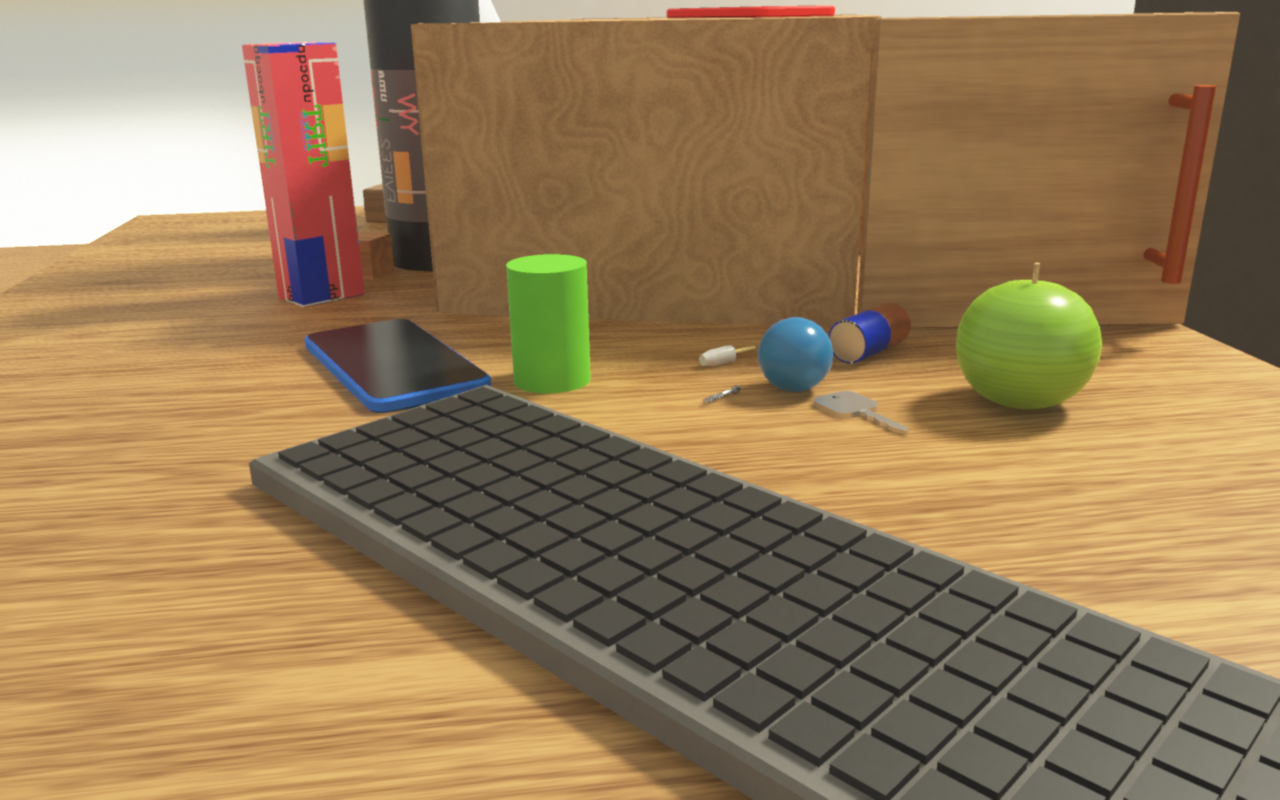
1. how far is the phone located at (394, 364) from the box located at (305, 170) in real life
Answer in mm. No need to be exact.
206
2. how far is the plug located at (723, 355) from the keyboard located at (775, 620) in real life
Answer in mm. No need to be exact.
290
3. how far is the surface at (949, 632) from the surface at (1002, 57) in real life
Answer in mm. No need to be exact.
407
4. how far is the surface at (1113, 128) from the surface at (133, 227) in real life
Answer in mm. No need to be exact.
889
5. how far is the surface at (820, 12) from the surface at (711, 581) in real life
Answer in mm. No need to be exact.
601
